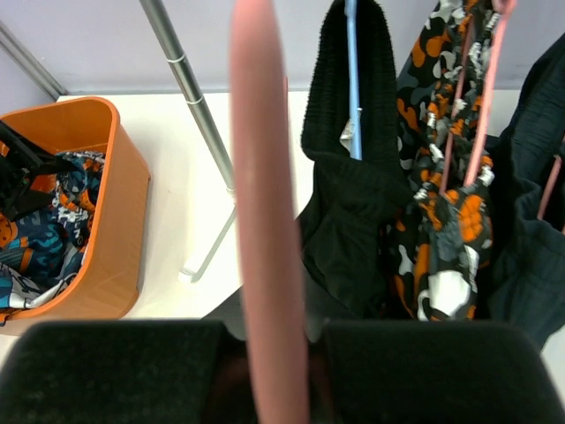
- What distance is the spot at pixel (x=97, y=276) from the camera at, in mm?
- 468 millimetres.
- Tell me the distance from the camera to the spot at pixel (x=291, y=24). Report lengths in mm.
- 656 millimetres.
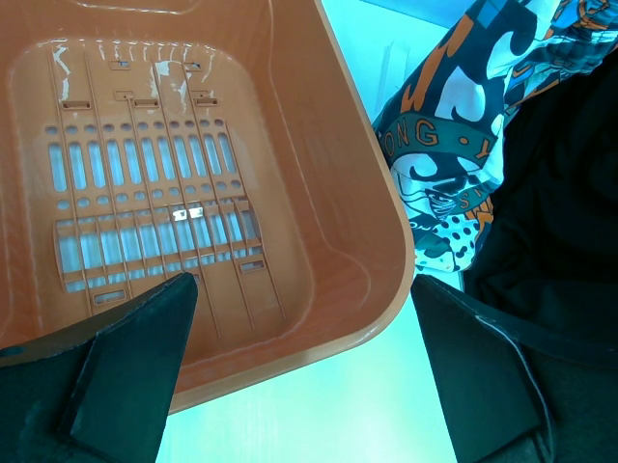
- What distance is the spot at pixel (x=67, y=384) from the camera at, in mm?
- 70 millimetres.
- Tell me the distance from the camera to the spot at pixel (x=146, y=51). Report lengths in mm.
- 410 millimetres.
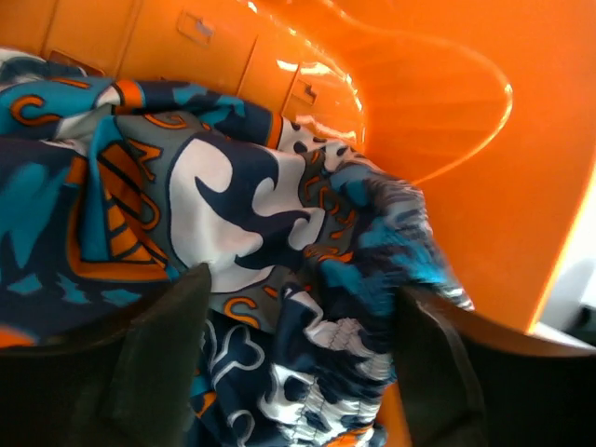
- What distance is the spot at pixel (x=426, y=38) from the camera at, in mm?
- 188 millimetres.
- Tell me the distance from the camera to the spot at pixel (x=293, y=223). Report lengths in mm.
- 175 millimetres.
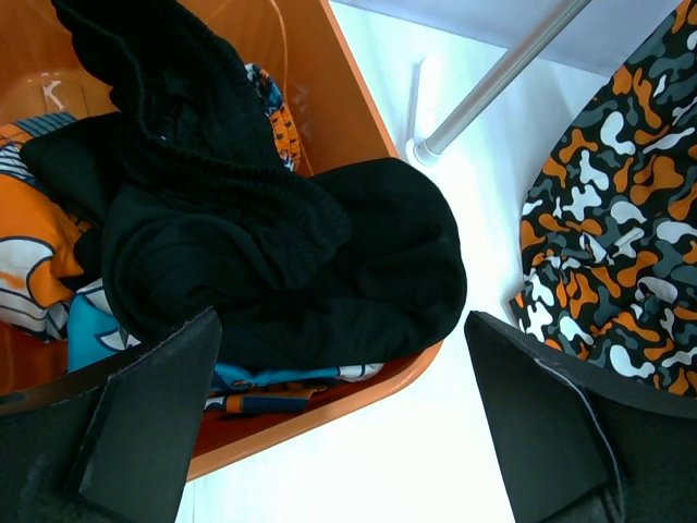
- What distance is the spot at pixel (x=389, y=37) from the camera at, in mm?
- 629 millimetres.
- Tell me the distance from the camera to the spot at pixel (x=606, y=296). Report lengths in mm.
- 572 millimetres.
